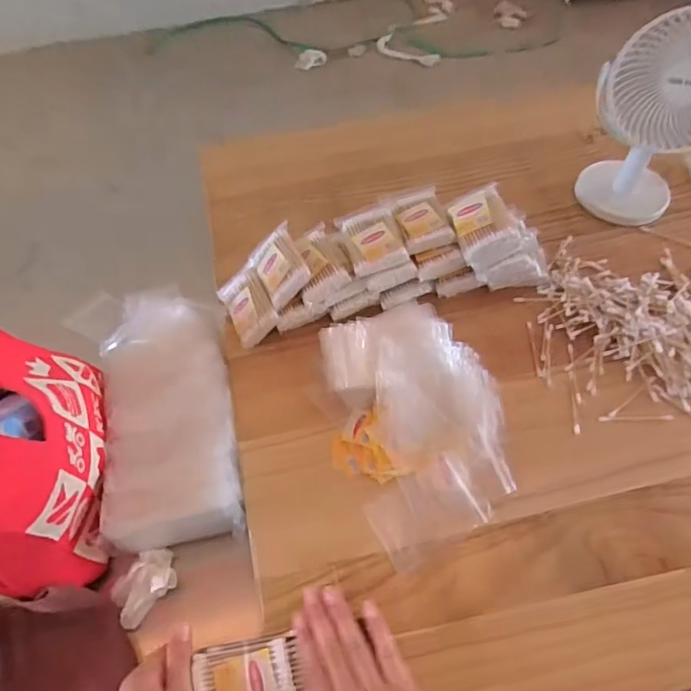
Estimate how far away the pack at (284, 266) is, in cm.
59.7
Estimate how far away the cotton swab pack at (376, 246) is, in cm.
59.4
